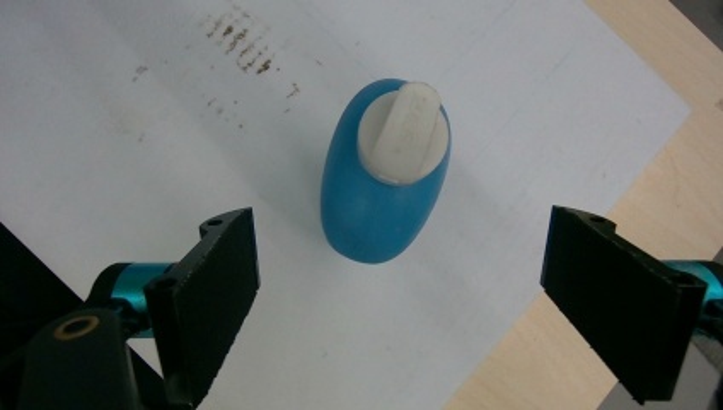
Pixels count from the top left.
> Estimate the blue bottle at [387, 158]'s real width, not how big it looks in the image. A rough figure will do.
2 inches
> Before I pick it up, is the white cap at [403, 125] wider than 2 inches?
No
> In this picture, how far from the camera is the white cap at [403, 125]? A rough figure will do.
5 inches
